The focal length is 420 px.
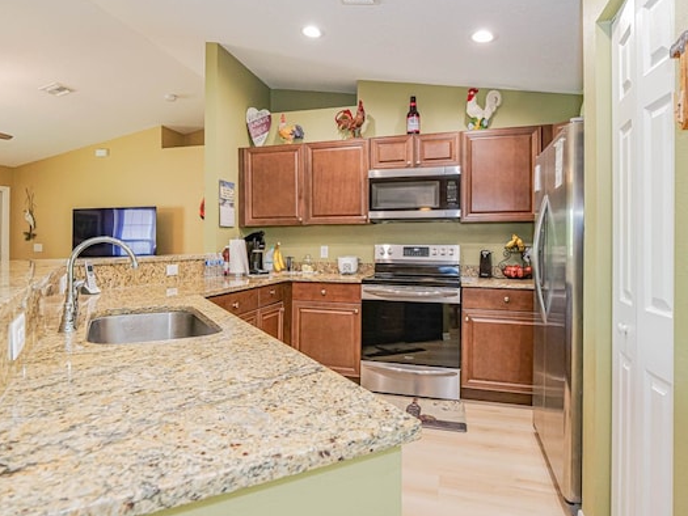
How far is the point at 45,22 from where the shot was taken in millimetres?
3122

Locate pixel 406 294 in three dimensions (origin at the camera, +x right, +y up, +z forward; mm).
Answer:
(460, -262, 3143)

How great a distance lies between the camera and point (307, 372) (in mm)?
958

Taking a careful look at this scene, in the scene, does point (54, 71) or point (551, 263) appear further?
point (54, 71)

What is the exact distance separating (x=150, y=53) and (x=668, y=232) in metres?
4.18

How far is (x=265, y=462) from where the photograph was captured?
588 mm

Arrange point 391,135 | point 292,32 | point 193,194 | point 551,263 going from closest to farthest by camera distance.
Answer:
point 551,263 → point 292,32 → point 391,135 → point 193,194

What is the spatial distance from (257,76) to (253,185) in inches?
44.0

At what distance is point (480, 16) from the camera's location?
94.6 inches

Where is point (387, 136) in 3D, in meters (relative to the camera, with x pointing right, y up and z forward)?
(0.36, 1.03, 3.57)

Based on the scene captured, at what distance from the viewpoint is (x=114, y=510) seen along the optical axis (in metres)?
0.49

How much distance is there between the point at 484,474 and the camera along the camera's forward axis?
2174mm

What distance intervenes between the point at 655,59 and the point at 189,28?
10.2 feet

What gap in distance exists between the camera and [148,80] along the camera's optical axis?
4368mm

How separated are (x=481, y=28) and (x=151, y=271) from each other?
2634mm

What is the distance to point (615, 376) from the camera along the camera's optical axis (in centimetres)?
154

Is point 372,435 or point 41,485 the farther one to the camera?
point 372,435

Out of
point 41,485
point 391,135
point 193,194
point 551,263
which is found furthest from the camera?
point 193,194

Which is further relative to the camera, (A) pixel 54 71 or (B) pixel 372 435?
(A) pixel 54 71

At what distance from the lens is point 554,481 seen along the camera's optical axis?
210 centimetres

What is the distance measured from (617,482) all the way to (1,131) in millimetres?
6812

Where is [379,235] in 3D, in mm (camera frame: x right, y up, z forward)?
(318, 214, 3868)

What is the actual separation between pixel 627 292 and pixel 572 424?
2.37 ft
